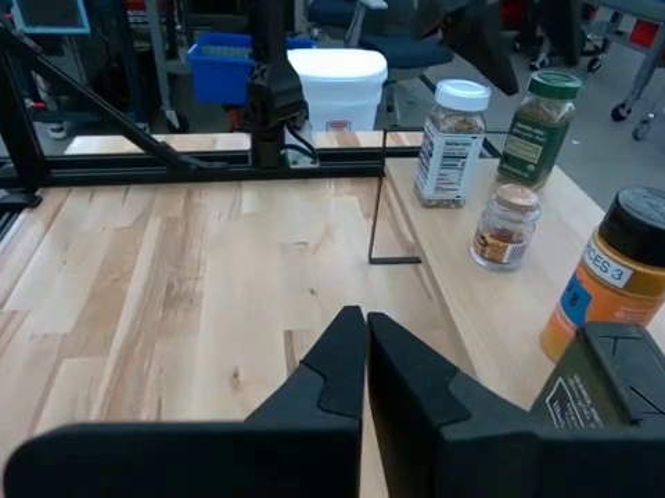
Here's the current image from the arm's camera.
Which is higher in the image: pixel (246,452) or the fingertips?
the fingertips
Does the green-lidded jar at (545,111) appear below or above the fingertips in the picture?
above
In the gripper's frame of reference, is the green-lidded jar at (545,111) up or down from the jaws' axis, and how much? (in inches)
up 1.3 inches
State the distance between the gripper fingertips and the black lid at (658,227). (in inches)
7.3 inches
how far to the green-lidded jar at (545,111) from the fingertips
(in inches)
15.3 inches
